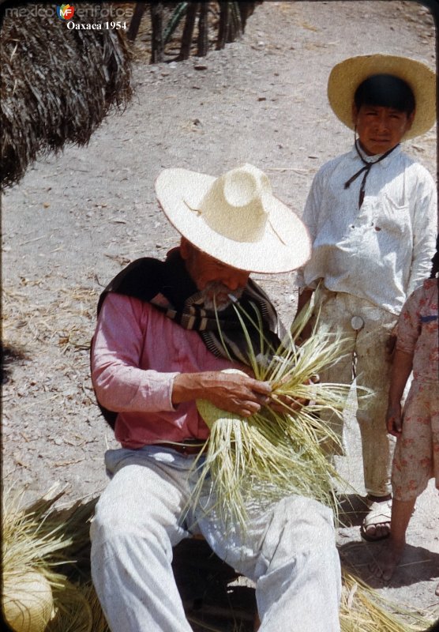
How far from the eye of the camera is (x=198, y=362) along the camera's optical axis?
7.79 feet

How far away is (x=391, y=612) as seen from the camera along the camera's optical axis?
254 centimetres

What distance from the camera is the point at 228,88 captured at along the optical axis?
6.40m

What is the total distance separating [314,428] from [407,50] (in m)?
6.07

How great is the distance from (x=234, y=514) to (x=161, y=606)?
38cm

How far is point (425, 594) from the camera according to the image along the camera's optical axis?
8.68 ft

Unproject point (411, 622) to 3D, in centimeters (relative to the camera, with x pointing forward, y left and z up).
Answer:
(250, -69, -110)

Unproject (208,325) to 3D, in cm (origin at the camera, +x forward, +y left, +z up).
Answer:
(234, 4, -3)

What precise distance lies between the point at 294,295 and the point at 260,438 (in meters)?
2.33

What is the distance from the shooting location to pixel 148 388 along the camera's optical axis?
214 cm

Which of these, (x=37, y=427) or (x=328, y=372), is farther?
(x=37, y=427)

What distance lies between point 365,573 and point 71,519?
1.16 metres

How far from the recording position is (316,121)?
6324 mm

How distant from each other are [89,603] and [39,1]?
2.33m

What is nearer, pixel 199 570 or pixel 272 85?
pixel 199 570

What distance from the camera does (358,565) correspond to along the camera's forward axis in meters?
2.79

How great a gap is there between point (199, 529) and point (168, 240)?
270cm

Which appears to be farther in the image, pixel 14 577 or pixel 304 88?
pixel 304 88

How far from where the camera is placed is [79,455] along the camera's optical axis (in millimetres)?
3379

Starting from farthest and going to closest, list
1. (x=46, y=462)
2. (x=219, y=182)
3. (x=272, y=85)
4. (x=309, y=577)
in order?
(x=272, y=85) → (x=46, y=462) → (x=219, y=182) → (x=309, y=577)

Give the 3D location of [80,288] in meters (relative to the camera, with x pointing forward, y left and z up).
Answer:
(4.48, 0.89, 0.17)

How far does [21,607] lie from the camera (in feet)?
7.03

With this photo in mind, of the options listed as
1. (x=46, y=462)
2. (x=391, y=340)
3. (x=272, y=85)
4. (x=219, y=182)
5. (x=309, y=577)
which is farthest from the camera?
(x=272, y=85)
